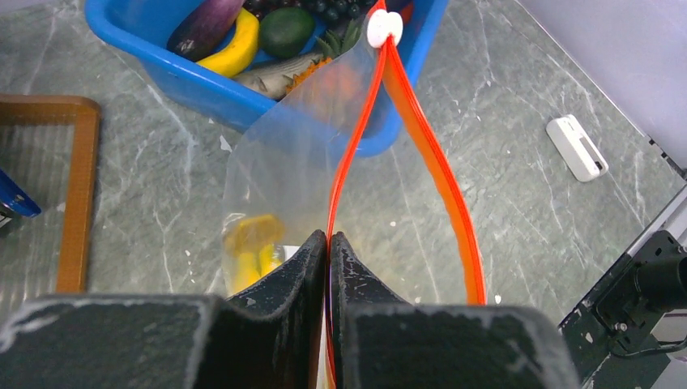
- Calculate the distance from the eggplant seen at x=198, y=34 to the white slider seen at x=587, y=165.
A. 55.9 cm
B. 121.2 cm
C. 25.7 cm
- A.
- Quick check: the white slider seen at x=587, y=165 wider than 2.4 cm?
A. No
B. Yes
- B.
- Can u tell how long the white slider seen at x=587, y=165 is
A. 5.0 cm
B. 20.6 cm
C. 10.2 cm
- C.
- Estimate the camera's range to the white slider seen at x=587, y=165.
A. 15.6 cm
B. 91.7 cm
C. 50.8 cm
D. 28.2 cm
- C.
